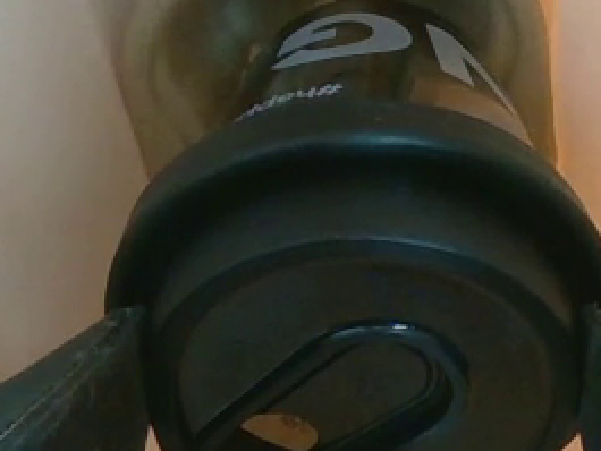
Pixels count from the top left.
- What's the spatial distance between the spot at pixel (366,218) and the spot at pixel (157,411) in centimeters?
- 4.8 centimetres
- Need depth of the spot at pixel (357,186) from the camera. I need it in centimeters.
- 13.0 centimetres
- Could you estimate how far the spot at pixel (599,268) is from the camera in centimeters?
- 13.8 centimetres
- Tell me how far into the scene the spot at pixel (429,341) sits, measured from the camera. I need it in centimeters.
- 13.4 centimetres
